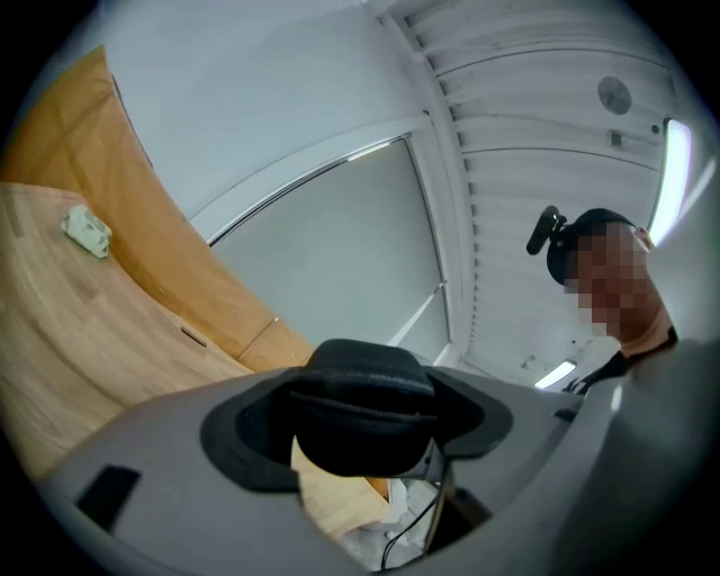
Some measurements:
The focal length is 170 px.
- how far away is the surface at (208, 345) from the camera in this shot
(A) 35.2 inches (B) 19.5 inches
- (B)
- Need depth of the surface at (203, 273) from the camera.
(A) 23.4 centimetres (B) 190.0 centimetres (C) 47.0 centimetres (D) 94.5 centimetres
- (C)
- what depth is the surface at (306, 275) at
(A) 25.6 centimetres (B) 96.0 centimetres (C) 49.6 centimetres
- (B)
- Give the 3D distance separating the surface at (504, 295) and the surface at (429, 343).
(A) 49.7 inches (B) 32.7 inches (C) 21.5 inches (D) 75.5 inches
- (A)
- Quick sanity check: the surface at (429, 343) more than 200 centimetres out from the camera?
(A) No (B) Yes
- (B)
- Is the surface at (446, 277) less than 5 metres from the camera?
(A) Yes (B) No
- (A)
